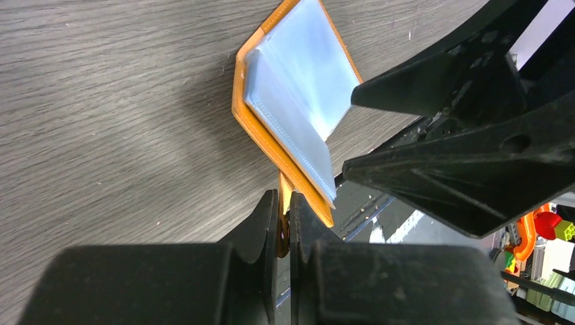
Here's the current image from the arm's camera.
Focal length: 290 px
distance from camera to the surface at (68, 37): 132 millimetres
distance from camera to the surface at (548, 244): 964 millimetres
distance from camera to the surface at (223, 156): 193 millimetres
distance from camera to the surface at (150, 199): 166 millimetres
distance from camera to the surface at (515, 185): 137 millimetres
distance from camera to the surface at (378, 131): 307 millimetres
